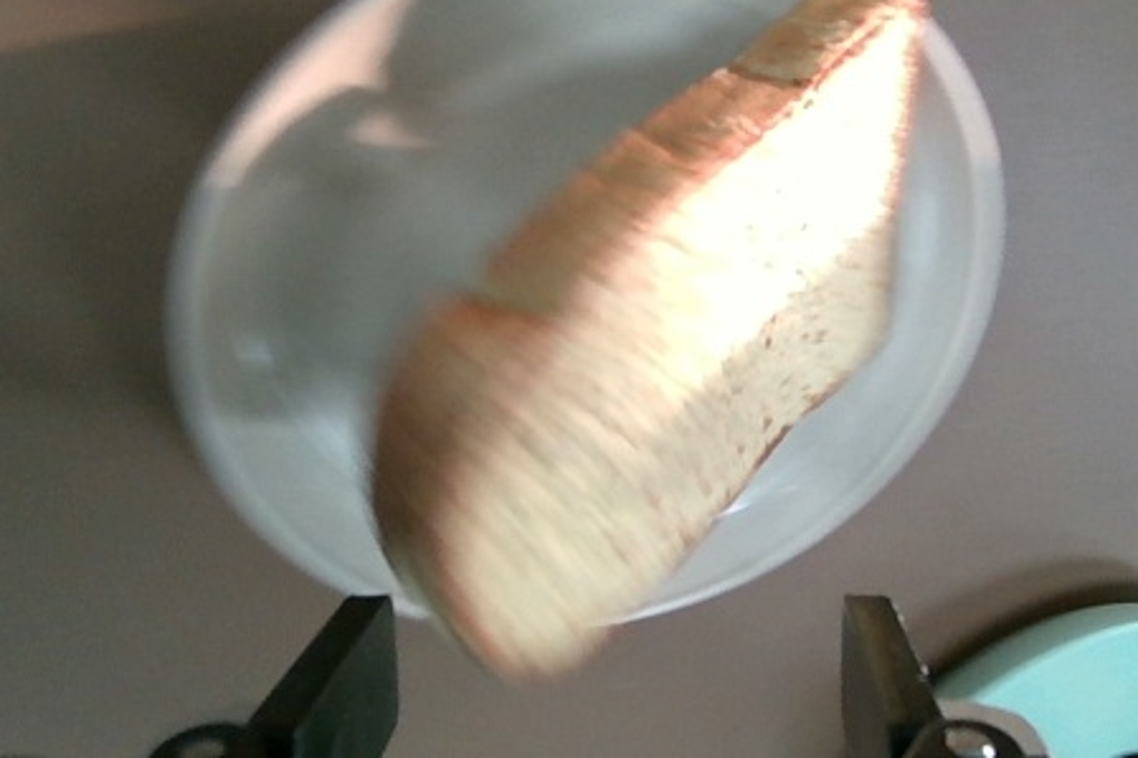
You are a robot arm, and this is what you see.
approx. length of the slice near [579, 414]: 12.6 cm
